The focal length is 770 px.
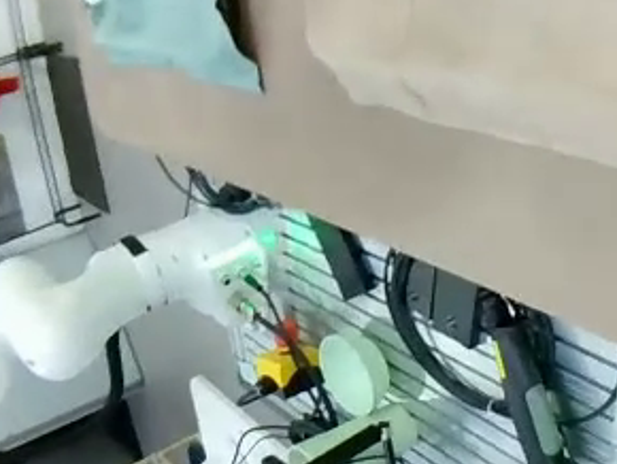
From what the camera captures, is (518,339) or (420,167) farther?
(518,339)

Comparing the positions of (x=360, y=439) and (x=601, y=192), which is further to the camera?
(x=360, y=439)

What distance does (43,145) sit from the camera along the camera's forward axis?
4.365m

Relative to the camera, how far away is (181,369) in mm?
4070

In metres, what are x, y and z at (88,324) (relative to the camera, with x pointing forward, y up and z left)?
(0.987, -0.117, 0.292)

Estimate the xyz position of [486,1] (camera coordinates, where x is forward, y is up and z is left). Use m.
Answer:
(0.460, 0.146, -0.108)

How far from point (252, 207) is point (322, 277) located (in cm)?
15.3

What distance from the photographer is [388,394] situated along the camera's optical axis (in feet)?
3.266

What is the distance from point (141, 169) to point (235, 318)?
2.484 metres

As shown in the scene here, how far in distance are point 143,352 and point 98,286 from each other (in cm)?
365.9

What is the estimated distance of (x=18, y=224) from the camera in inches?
172.53

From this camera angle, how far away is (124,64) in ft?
3.277

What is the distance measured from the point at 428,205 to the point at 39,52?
4010 mm

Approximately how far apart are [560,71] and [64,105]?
4.140 m

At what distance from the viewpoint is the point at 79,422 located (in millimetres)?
5208

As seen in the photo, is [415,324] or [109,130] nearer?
[415,324]

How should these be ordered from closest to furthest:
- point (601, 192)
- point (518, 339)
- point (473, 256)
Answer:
point (601, 192) < point (473, 256) < point (518, 339)

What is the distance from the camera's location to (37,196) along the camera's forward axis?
4414mm

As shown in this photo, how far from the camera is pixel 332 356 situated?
99.7 cm

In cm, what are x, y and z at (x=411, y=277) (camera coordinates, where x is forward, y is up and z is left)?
(85.8, -5.1, -11.5)

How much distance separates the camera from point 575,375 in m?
0.708

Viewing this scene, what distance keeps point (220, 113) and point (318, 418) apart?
500 mm

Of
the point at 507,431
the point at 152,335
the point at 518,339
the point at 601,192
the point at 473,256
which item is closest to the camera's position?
the point at 601,192
